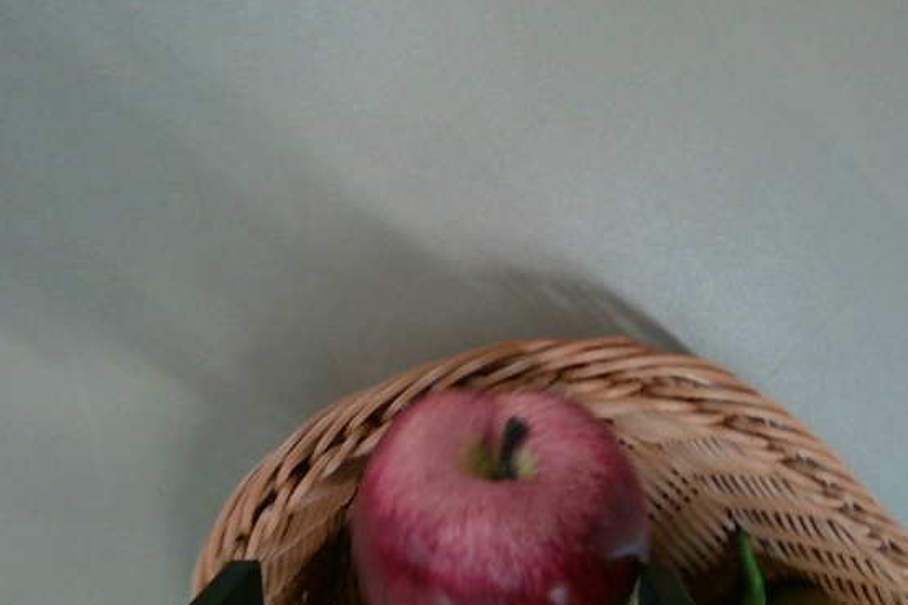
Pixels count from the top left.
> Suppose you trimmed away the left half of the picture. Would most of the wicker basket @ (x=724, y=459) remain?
yes
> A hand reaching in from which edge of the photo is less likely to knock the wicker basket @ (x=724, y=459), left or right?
left
